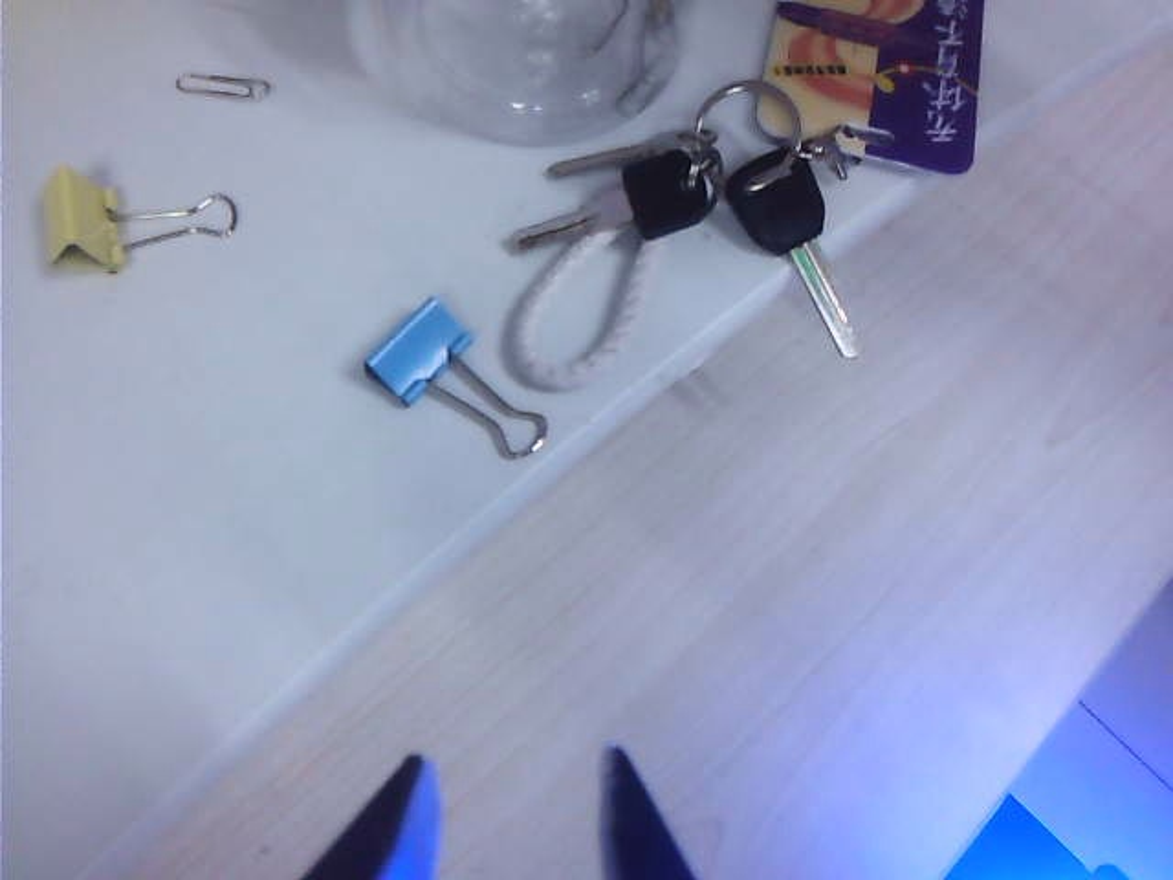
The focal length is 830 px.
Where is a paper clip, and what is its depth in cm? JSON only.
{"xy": [226, 87], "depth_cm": 24.8}
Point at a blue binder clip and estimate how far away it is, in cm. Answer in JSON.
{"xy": [416, 351], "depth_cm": 21.4}
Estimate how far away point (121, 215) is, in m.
0.230
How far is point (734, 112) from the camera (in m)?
0.257
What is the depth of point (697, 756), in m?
0.248
